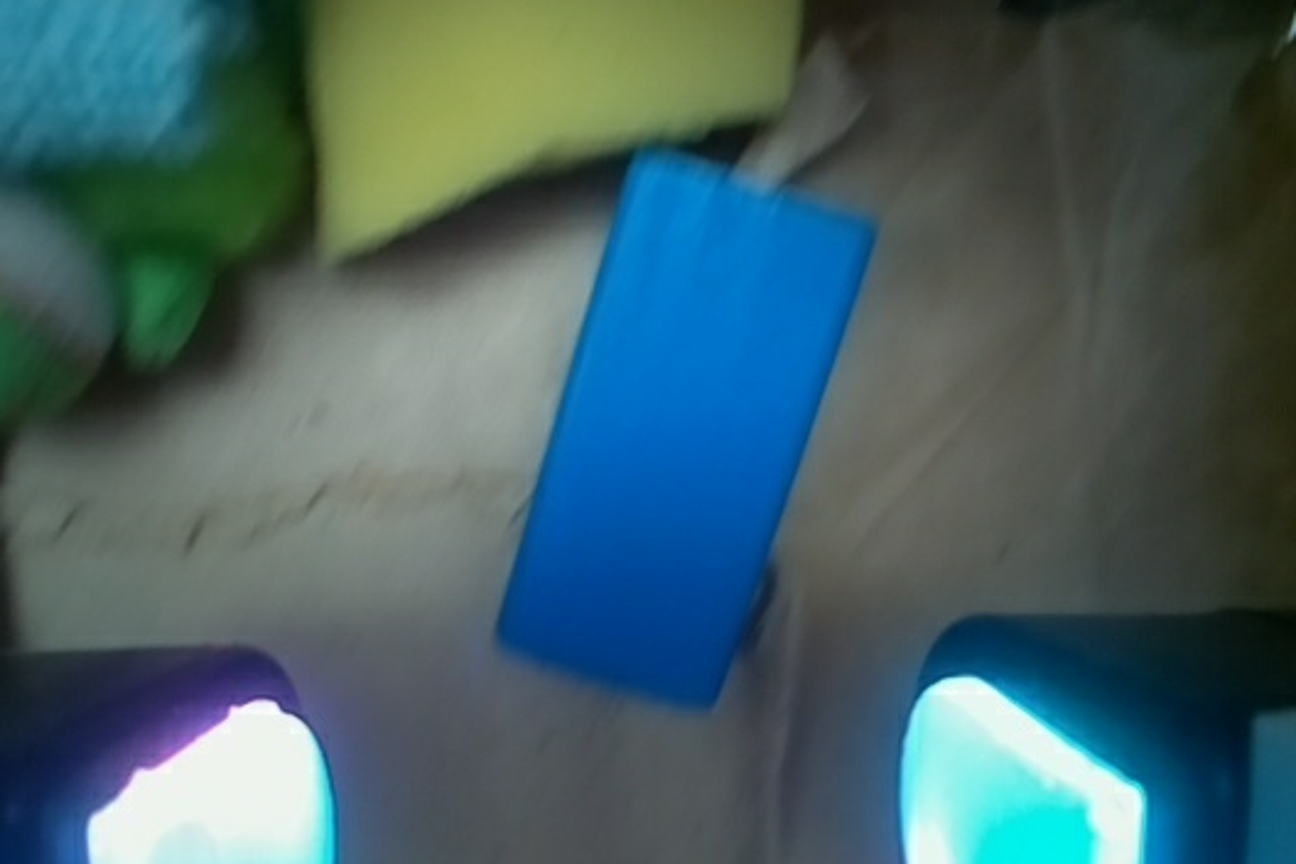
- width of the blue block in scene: 0.030 meters
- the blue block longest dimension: 0.063 meters
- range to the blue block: 0.097 meters
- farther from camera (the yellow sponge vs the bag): the bag
